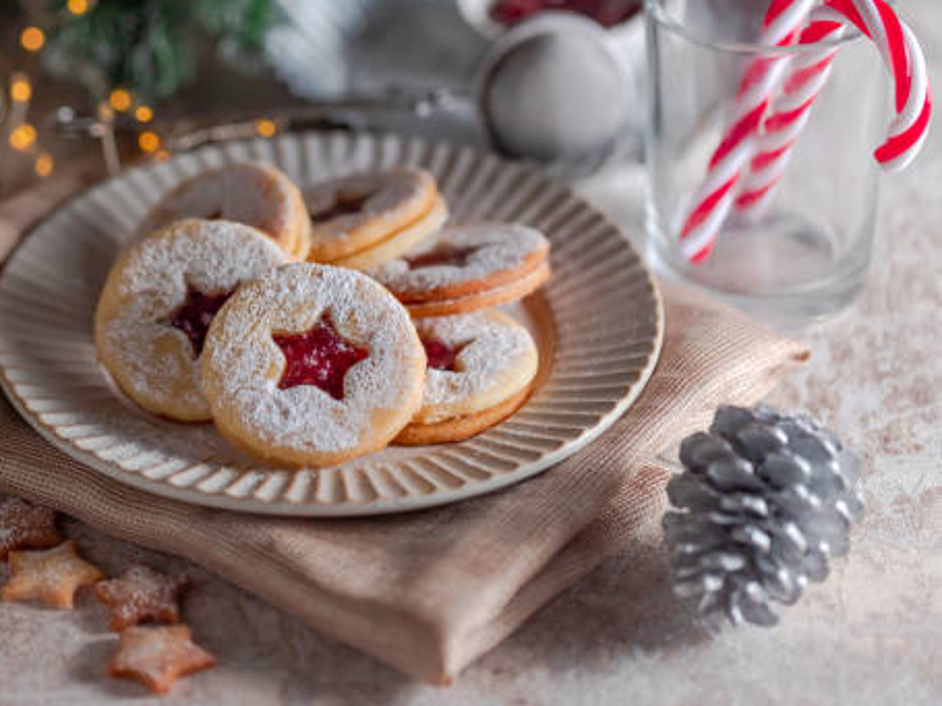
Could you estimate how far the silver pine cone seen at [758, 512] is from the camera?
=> 0.502 metres.
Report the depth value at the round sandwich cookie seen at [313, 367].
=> 0.556 metres.
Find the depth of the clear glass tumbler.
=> 0.631 metres.
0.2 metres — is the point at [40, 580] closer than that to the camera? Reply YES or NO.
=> NO.
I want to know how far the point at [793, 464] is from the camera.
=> 0.501 metres.
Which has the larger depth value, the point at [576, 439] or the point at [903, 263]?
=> The point at [903, 263].
